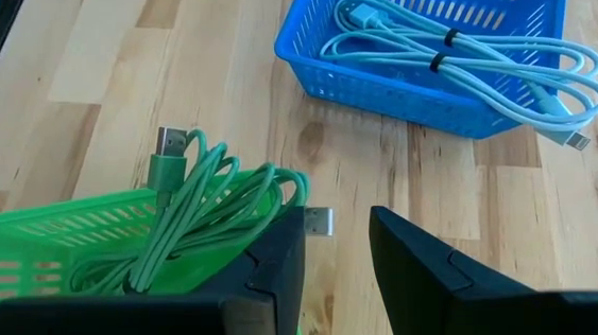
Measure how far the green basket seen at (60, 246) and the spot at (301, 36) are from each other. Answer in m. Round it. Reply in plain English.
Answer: The actual distance between the green basket seen at (60, 246) and the spot at (301, 36) is close to 0.19 meters.
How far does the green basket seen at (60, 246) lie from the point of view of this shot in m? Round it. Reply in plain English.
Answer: Looking through the camera, the green basket seen at (60, 246) is about 0.21 meters away.
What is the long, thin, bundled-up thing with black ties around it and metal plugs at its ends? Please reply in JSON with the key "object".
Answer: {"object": "USB cable"}
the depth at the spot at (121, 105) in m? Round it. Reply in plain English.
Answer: The spot at (121, 105) appears at a camera distance of 0.26 meters.
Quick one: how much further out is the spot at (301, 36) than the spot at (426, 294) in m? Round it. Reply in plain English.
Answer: From the camera, the spot at (301, 36) is more distant than the spot at (426, 294) by 0.15 meters.
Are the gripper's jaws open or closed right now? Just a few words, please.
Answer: They are open
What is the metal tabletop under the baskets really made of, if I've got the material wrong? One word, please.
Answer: Wood
